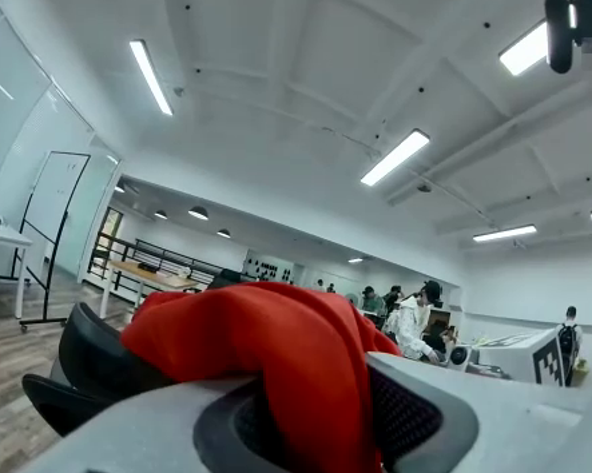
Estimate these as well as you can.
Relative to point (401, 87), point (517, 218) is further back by 58 centimeters.
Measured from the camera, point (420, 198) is 383 centimeters away.
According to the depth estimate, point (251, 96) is 312 centimeters from the camera.
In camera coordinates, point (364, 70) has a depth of 213 centimeters.
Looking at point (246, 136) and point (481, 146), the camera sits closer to point (481, 146).
